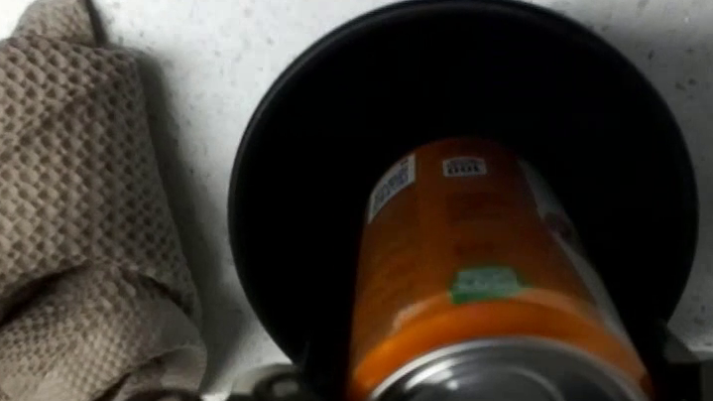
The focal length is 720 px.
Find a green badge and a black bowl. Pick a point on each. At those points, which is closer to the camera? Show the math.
Green badge: pixel (486, 282), depth ~ 13.4 cm
Black bowl: pixel (446, 66), depth ~ 19.4 cm
Depths: 13.4 < 19.4
Closer: green badge
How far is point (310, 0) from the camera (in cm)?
23.4
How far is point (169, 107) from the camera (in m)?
0.257
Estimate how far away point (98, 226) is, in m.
0.223
